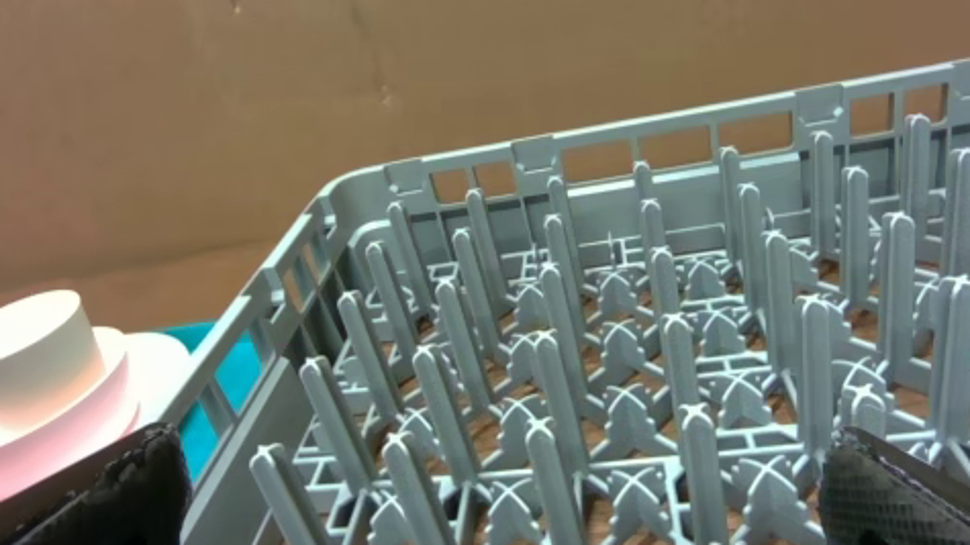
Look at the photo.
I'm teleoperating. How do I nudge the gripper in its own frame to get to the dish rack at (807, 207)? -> 8.1in right, 4.2in down and 13.3in forward
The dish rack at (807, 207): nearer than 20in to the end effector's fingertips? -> yes
